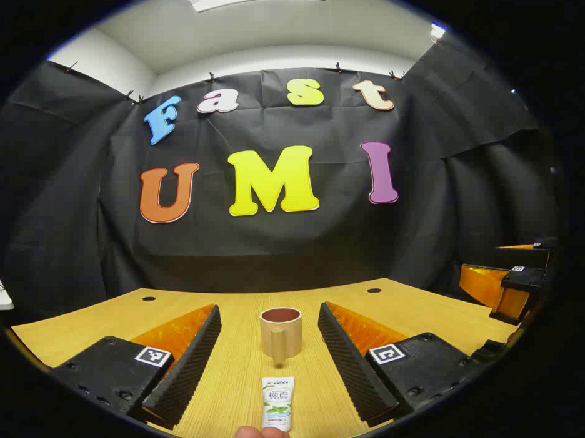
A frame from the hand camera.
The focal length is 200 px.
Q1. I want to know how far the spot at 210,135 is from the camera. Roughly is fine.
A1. I'd estimate 0.73 m.

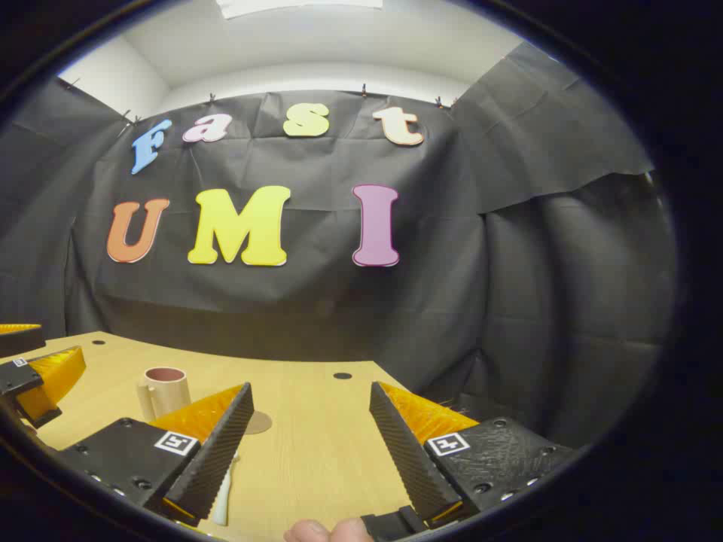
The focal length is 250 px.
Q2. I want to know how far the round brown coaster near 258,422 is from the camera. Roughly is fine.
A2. I'd estimate 0.33 m.

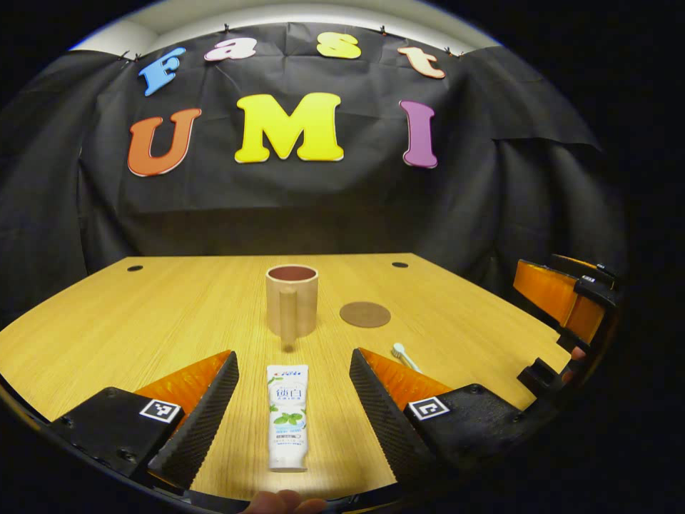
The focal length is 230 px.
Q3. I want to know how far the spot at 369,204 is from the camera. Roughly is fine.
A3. I'd estimate 0.72 m.

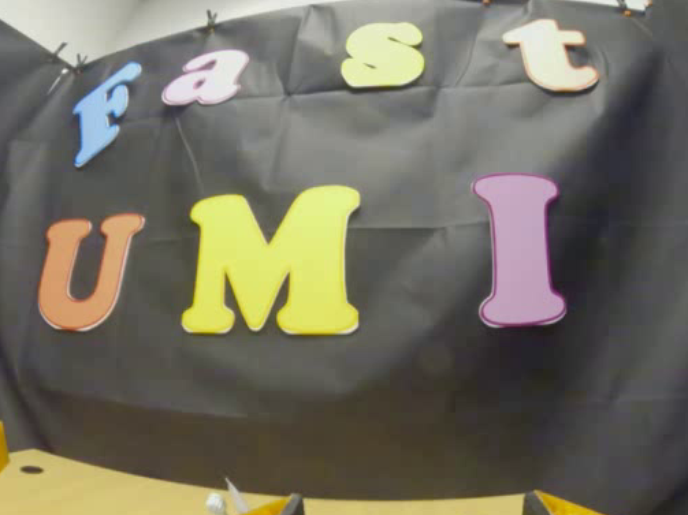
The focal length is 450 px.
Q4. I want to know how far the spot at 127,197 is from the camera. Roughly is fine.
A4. I'd estimate 1.01 m.

